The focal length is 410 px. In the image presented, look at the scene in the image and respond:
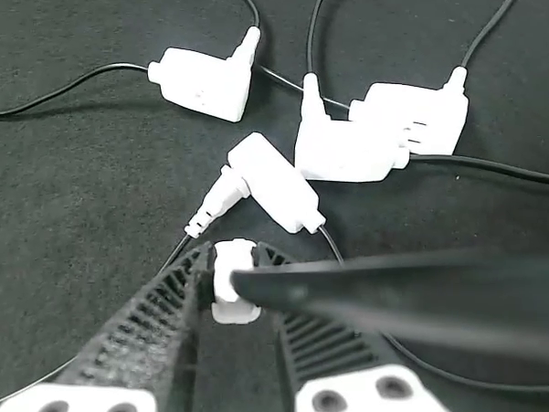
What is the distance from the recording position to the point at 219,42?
26.7 centimetres

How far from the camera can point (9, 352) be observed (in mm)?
202

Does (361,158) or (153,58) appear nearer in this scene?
(361,158)

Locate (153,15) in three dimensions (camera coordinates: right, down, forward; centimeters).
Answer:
(-8.3, -13.0, 28.2)

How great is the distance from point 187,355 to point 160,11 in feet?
0.855

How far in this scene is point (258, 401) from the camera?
18.4cm

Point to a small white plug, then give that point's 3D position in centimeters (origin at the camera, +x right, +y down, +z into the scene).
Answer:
(226, 262), at (-1.4, 1.7, 12.4)

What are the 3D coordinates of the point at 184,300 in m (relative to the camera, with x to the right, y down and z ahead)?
(-0.023, 0.023, 0.103)

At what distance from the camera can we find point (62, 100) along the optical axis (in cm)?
26.1

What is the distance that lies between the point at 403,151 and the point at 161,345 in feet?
0.517

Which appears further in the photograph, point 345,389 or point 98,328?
point 98,328

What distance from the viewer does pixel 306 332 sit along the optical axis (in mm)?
94

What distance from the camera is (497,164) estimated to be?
0.706 ft

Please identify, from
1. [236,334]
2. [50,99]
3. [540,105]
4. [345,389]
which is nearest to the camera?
[345,389]

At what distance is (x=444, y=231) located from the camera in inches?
8.12

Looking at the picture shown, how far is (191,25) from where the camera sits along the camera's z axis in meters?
0.276

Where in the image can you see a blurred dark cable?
[417,287]

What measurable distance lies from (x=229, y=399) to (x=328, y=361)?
0.385 feet

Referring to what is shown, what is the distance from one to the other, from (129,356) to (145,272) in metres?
0.132
